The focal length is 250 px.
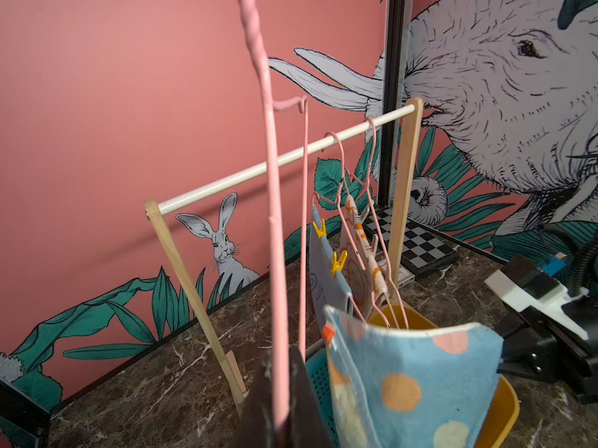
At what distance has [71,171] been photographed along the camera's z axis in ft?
1.407

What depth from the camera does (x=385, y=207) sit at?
3.234 ft

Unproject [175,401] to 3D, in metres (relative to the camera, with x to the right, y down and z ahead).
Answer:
(-0.274, 0.365, 0.535)

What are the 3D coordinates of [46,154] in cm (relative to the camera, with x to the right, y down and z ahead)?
(-44.7, -11.6, 39.8)

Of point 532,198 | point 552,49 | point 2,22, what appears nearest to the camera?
point 2,22

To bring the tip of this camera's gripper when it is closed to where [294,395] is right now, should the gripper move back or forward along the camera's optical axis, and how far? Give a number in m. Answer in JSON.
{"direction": "back", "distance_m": 0.025}

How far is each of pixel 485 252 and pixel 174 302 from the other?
3.105 feet

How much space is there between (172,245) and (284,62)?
1.773 ft

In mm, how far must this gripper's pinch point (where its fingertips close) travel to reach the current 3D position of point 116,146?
542

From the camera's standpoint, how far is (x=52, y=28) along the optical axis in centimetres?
35.5

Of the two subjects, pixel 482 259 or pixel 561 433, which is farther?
pixel 482 259

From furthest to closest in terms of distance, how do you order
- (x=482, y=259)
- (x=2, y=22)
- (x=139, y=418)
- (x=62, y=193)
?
(x=482, y=259), (x=139, y=418), (x=62, y=193), (x=2, y=22)

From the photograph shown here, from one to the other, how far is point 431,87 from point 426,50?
9.9cm

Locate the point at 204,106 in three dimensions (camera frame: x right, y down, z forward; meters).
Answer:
(-0.214, -0.248, 0.540)

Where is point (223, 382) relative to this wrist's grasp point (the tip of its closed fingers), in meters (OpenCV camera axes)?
(-0.162, 0.285, 0.462)

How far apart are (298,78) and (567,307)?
2.119 feet

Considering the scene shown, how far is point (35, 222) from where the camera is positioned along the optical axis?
0.420m

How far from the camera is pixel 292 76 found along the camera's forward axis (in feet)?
2.137

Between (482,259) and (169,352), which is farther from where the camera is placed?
(482,259)

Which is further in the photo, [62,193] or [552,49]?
[552,49]

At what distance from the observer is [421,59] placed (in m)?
0.800

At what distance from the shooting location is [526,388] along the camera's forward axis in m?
0.519

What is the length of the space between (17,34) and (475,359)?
679mm

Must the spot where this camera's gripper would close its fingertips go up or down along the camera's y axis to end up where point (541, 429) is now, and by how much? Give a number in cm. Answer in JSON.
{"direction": "down", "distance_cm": 27.3}

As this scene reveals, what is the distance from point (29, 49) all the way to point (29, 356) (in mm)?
567

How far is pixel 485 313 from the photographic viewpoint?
2.105 ft

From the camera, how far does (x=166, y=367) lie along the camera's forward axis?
59.4 centimetres
